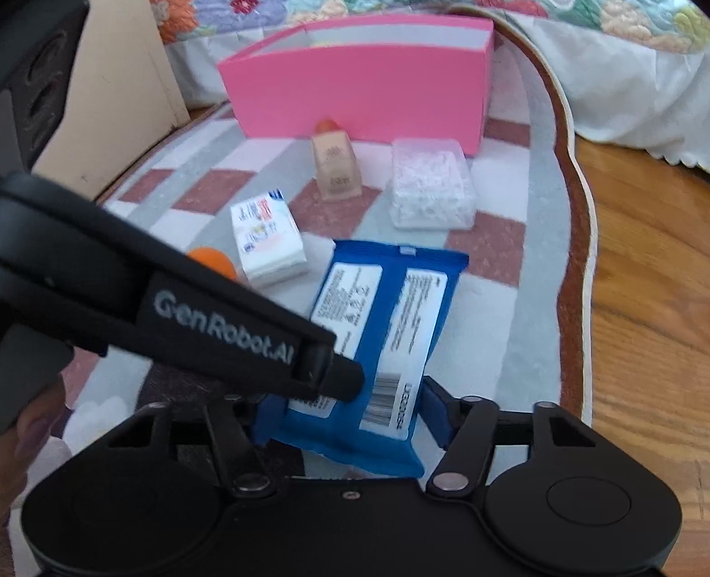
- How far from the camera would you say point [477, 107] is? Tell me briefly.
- That's 0.25 m.
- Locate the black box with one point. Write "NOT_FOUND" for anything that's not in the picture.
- NOT_FOUND
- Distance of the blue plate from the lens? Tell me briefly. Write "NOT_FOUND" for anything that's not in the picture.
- NOT_FOUND
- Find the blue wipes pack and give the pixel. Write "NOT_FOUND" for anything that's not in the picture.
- [381, 330]
